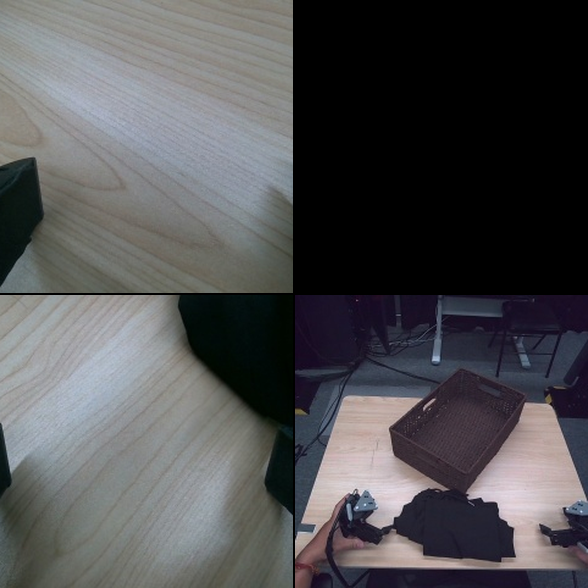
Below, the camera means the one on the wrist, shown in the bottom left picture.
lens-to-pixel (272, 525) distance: 110 mm
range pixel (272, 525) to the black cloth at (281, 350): 69 mm
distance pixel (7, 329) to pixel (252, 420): 121 mm
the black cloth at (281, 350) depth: 109 mm
